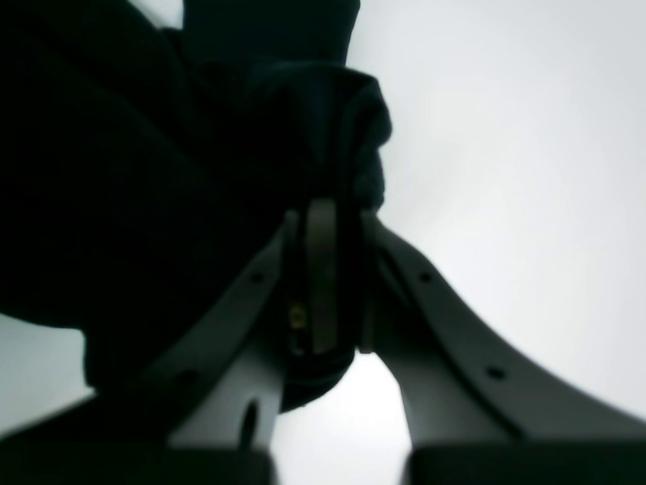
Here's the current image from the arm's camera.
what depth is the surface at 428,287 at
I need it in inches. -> roughly 3.1 inches
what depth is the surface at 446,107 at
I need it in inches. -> roughly 10.0 inches
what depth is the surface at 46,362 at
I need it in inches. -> roughly 7.7 inches
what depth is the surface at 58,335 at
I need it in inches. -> roughly 7.7 inches
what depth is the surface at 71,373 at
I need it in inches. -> roughly 7.8 inches
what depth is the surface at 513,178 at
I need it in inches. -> roughly 10.4 inches
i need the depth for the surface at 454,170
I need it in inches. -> roughly 9.9 inches
